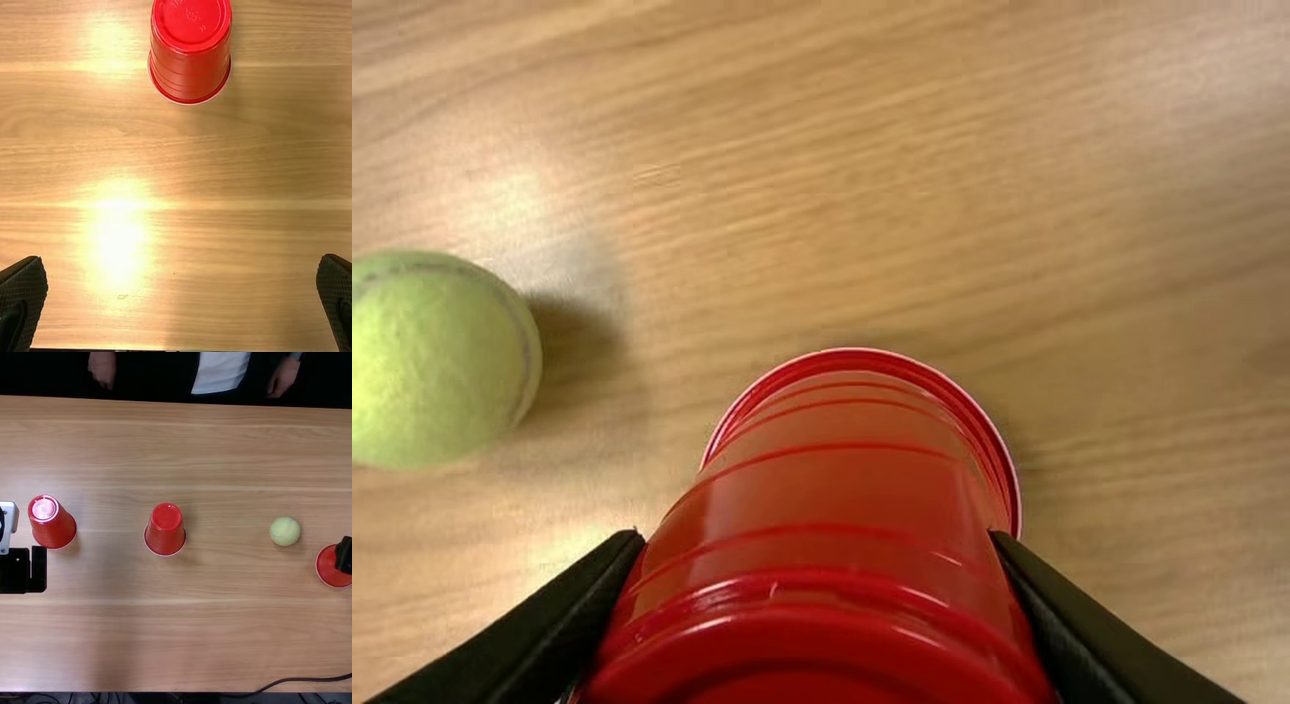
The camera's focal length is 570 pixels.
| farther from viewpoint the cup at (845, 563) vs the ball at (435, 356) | The ball |
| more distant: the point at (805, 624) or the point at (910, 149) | The point at (910, 149) |
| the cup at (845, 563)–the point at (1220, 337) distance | 17.5 centimeters |
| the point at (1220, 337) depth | 18.4 centimeters |
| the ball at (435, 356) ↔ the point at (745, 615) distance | 12.6 centimeters |
